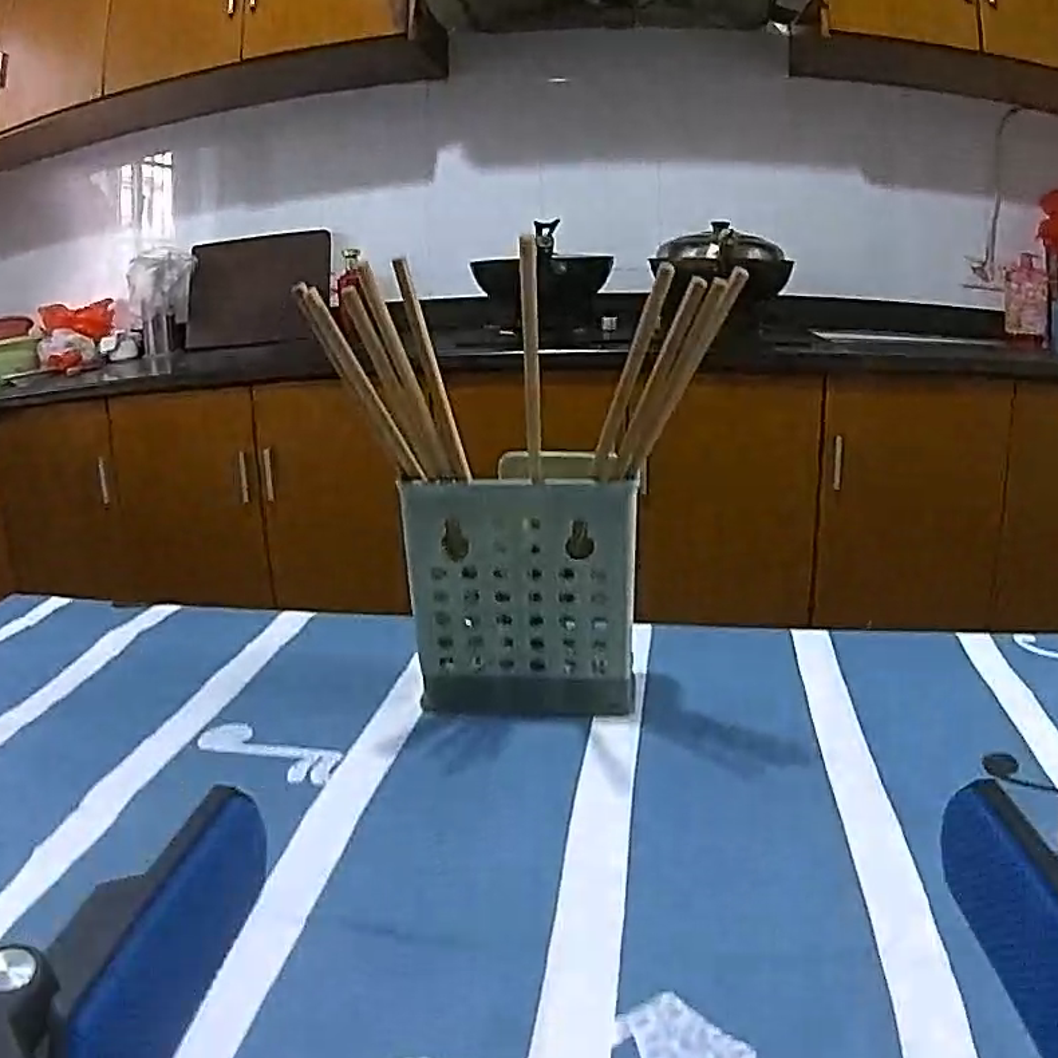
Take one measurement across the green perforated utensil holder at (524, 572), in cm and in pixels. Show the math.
Real size ≈ 12.6 cm
Edges: (410, 582), (632, 585)
Size in pixels = √((632 - 410)² + (585 - 582)²) = 222 px
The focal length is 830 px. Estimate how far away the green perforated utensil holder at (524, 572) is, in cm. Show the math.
Distance = focal length × real size / size in pixels = 830 × 12.6 / 222 = 47.1 cm
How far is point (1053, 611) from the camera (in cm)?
165.6
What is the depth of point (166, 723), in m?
0.454
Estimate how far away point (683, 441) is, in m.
1.560
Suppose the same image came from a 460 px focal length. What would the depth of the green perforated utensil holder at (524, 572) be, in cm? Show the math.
Distance = focal length × real size / size in pixels = 460 × 12.6 / 222 = 26.1 cm
